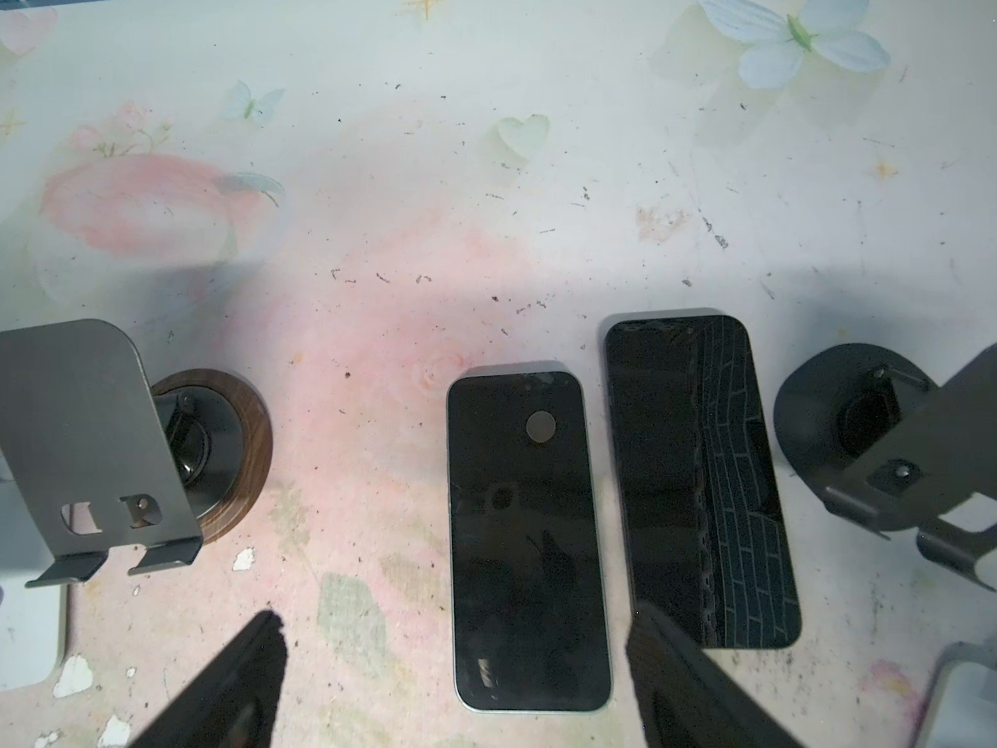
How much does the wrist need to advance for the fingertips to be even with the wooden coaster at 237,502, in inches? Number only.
4.6
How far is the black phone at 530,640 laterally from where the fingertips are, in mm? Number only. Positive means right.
39
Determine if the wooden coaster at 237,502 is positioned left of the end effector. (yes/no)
Yes
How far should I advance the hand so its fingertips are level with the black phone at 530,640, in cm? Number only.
6.7
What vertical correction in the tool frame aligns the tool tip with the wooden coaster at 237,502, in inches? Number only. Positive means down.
2.7
